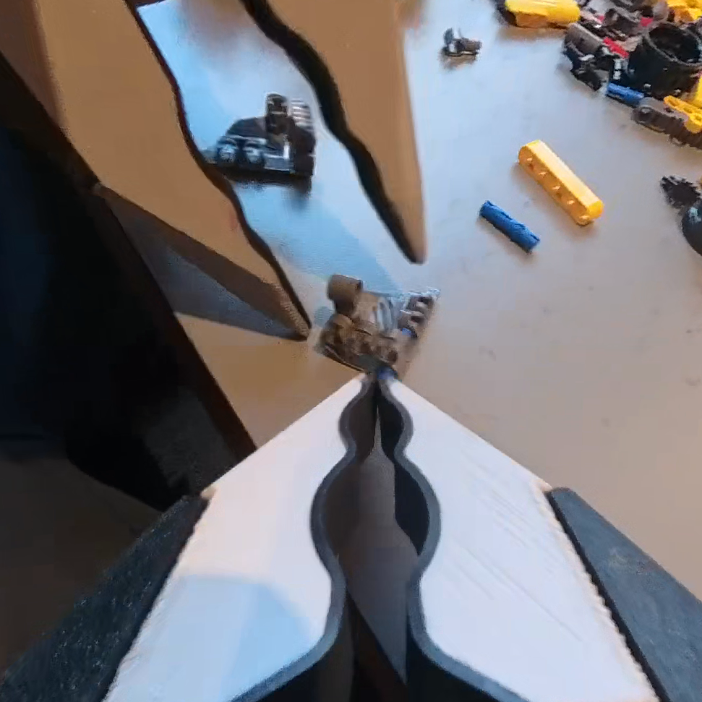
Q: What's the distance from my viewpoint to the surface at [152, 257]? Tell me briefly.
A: Looks like 18.2 centimeters.
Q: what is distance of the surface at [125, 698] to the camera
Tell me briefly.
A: 6.1 centimeters, roughly.
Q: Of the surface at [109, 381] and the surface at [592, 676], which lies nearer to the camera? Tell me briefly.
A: It's the surface at [592, 676].
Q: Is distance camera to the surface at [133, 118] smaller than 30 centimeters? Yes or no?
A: yes
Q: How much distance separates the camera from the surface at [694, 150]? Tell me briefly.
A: That's 26.4 centimeters.
